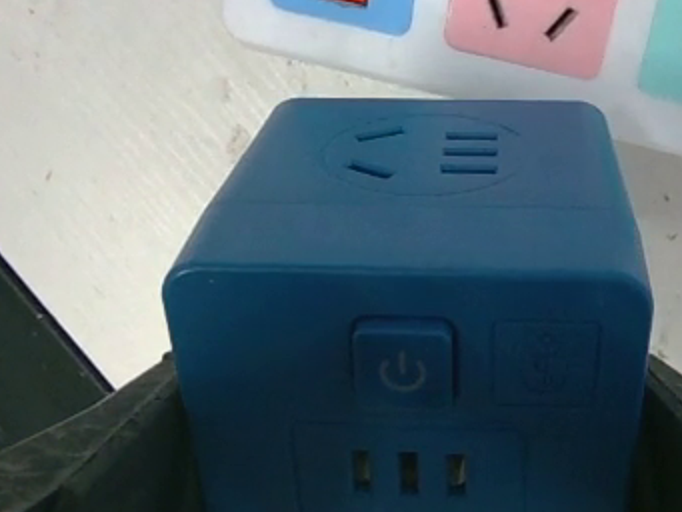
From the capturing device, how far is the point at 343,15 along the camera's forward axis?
0.192 metres

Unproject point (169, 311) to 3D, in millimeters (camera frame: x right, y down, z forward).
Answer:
(-20, 7, 107)

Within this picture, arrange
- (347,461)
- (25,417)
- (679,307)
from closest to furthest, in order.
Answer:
(347,461)
(679,307)
(25,417)

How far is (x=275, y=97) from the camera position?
9.55 inches

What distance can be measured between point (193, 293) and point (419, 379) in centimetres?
2.9

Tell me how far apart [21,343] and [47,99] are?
0.097 m

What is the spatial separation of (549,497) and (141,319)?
0.691ft

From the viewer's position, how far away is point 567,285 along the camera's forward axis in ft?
0.313

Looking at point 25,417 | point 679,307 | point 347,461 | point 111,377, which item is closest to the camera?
point 347,461

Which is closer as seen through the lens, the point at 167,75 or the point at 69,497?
the point at 69,497

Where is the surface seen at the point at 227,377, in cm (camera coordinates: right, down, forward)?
(-1.4, 1.5, 10.9)

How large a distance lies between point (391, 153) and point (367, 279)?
0.034 metres

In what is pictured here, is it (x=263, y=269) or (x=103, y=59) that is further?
(x=103, y=59)

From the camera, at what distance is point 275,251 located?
0.105 metres

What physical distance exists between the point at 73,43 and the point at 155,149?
0.127ft

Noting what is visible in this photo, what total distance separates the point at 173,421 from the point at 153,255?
0.180 meters

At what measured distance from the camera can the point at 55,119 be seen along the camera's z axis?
279 mm

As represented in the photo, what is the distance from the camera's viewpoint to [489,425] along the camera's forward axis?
0.348 feet

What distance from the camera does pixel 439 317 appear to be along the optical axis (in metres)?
0.100

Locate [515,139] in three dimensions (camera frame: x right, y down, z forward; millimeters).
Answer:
(27, -18, 130)

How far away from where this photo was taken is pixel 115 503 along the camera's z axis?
92mm

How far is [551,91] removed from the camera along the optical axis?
17.9cm

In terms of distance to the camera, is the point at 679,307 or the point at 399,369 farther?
the point at 679,307
